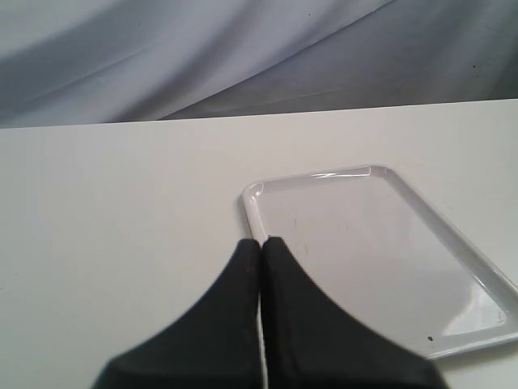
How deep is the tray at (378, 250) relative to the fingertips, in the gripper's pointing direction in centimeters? 23.0 centimetres
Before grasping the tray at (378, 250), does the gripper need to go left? Nope
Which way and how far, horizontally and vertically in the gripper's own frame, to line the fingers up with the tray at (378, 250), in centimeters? Right 11.3 centimetres and down 12.8 centimetres
